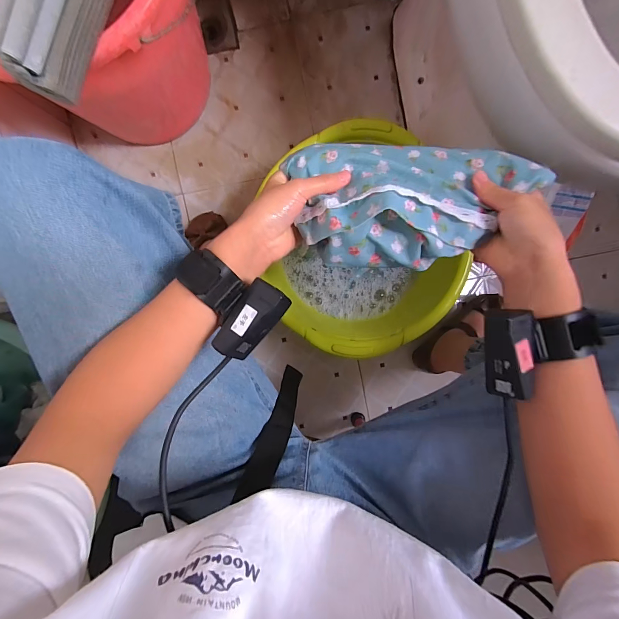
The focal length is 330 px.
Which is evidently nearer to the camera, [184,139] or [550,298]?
[550,298]

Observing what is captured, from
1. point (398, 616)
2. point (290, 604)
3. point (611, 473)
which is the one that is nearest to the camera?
point (398, 616)

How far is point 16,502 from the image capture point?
172mm

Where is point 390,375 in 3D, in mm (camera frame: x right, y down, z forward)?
(177, 144, 719)

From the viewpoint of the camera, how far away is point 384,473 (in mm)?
360

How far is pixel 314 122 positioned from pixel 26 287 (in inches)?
24.21

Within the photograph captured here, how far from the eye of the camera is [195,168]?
697mm

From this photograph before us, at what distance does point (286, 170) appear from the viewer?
318 millimetres

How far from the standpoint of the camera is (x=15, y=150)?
0.249 m

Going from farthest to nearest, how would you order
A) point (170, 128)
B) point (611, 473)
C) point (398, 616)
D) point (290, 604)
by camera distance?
1. point (170, 128)
2. point (611, 473)
3. point (290, 604)
4. point (398, 616)

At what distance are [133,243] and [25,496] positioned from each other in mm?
206

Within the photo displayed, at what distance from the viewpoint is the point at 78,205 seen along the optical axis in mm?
262

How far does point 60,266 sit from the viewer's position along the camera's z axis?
0.256 meters

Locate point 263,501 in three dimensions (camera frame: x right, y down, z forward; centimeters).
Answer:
(-3.6, 15.2, 26.1)

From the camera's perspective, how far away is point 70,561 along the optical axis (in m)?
0.171

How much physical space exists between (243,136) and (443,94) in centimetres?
39.8

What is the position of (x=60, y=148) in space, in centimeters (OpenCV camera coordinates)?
(-19.9, -12.8, 26.1)

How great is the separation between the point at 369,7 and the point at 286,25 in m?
0.171

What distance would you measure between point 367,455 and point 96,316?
0.312 m

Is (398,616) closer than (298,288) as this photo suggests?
Yes

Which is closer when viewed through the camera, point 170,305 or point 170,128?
point 170,305

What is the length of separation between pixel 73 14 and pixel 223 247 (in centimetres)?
30.1

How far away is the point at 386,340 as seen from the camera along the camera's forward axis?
564 mm
